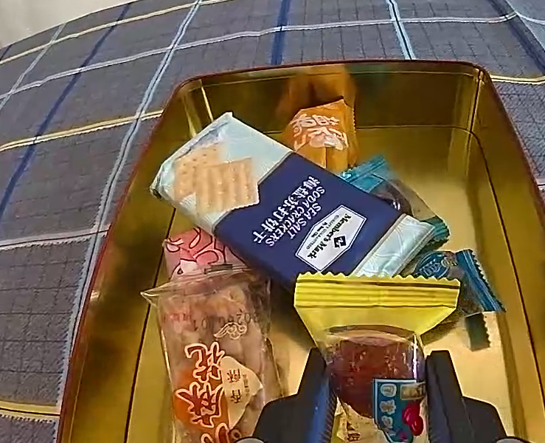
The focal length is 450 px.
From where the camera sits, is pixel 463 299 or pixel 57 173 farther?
pixel 57 173

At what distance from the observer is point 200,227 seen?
0.20m

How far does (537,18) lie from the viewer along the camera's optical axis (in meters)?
0.36

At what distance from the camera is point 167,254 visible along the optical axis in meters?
0.20

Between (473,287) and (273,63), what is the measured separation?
24.7 centimetres

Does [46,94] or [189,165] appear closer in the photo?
[189,165]

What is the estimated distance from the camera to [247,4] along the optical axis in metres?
0.45

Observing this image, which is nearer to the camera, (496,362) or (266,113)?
(496,362)

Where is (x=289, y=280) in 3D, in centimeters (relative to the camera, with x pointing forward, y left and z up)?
(17.1, -0.6, -2.2)

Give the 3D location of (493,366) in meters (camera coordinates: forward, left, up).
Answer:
(0.165, -0.090, -0.061)

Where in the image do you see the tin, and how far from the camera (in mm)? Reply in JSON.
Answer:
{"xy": [523, 188], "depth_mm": 170}

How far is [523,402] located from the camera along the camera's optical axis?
151 millimetres

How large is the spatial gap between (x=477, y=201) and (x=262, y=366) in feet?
0.47

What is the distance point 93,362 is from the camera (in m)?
0.16

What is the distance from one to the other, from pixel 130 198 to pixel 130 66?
248 mm

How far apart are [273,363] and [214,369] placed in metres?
0.02

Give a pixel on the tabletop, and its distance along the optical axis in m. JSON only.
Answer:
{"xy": [15, 188], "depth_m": 0.313}

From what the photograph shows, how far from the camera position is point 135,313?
0.20 meters

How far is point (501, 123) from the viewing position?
0.639 ft
